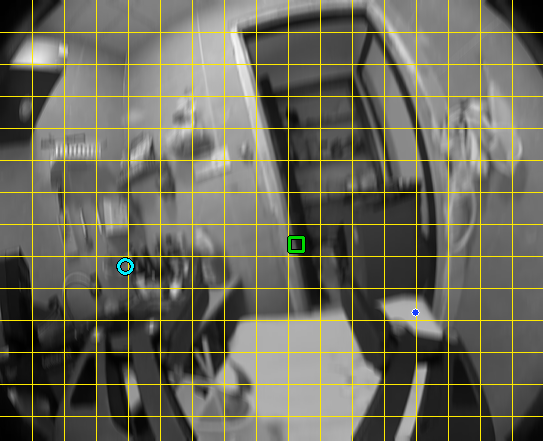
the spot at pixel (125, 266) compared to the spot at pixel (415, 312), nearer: The spot at pixel (415, 312)
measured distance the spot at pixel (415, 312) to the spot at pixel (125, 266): 1139 millimetres
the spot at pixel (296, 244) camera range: 906 millimetres
